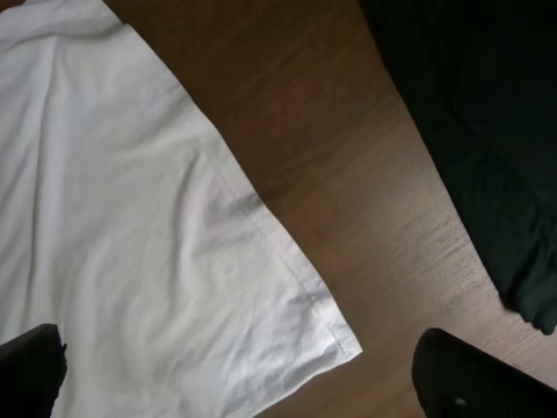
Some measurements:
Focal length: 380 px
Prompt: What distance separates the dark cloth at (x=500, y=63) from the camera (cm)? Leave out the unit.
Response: 32.2

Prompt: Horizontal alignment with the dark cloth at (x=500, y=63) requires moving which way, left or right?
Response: right

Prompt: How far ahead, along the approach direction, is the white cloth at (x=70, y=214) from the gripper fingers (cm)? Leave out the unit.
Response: 25.0

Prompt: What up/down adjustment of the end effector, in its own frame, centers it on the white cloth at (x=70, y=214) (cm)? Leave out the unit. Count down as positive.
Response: 8.3

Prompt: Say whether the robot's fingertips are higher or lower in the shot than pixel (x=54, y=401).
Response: higher

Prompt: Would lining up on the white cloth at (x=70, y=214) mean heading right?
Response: no

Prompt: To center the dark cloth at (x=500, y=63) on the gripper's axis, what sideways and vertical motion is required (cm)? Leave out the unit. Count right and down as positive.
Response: [22.5, -5.1]

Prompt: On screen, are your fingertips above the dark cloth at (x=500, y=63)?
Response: no

